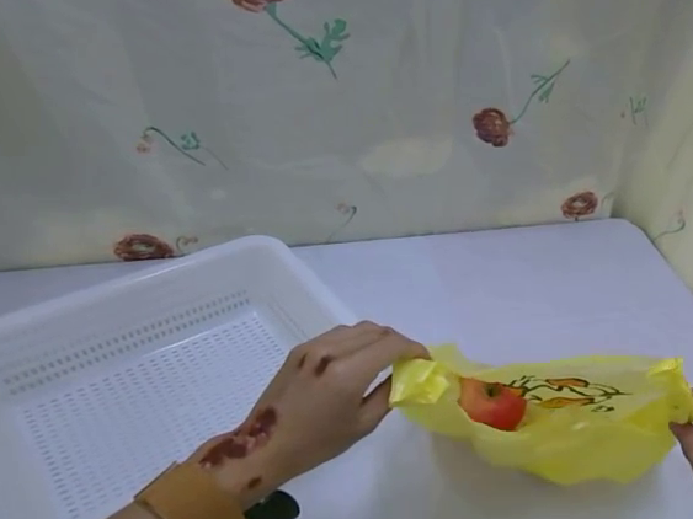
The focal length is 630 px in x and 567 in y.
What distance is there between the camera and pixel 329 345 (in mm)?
417

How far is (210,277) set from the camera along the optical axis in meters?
0.786

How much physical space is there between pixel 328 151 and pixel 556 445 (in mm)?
471

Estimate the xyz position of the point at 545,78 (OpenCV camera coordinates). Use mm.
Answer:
(244, -250, 744)

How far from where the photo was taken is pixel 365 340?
41.5 centimetres

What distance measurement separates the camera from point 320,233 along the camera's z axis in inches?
35.49

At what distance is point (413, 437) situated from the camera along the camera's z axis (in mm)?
672

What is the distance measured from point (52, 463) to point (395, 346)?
1.368ft

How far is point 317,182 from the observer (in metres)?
0.834

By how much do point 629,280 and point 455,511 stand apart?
1.549 ft

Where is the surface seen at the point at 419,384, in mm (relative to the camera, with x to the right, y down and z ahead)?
(47, 88, 402)

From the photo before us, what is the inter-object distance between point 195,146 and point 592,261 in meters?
0.575

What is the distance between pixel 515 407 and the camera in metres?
0.647

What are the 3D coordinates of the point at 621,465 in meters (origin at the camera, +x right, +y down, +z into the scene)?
(0.234, 0.198, 0.513)

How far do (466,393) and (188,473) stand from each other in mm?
331

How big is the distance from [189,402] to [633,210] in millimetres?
717

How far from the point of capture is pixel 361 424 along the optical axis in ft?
1.354

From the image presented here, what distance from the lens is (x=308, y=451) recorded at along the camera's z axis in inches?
15.78
